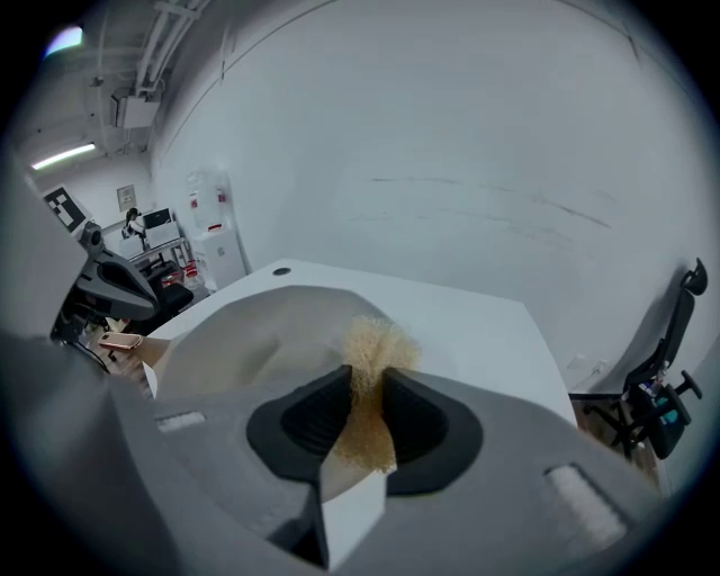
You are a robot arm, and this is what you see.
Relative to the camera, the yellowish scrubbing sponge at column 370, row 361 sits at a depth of 11.3 centimetres.
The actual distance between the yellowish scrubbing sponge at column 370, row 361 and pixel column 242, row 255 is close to 143.6 centimetres.
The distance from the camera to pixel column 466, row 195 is 52.0 centimetres.
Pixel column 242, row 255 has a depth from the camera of 117.0 centimetres.
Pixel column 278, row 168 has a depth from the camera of 75.0 centimetres.
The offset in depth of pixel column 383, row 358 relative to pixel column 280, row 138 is -56.0 centimetres.
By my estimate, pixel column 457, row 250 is 61.2 centimetres from the camera.
